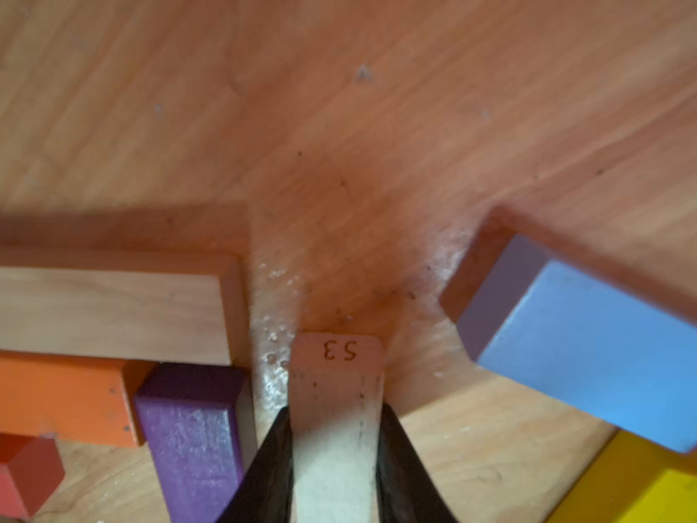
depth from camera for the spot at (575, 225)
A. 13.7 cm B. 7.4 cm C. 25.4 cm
B. 7.4 cm
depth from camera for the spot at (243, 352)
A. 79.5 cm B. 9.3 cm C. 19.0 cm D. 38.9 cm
B. 9.3 cm
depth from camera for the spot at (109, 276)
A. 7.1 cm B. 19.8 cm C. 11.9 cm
A. 7.1 cm
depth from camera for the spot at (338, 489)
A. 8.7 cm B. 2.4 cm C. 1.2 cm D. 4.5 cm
A. 8.7 cm
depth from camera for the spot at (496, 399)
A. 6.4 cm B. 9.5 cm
B. 9.5 cm
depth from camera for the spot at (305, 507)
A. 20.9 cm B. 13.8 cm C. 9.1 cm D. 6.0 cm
C. 9.1 cm
